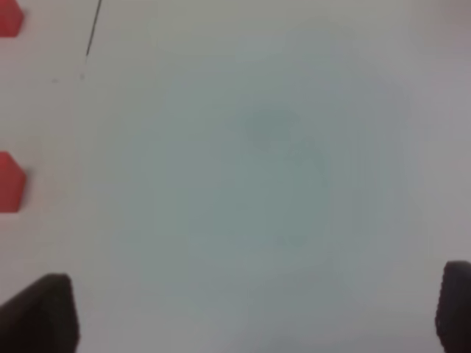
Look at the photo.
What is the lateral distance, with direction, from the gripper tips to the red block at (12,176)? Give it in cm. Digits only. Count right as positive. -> -18.9
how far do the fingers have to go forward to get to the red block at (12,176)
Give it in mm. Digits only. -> 268
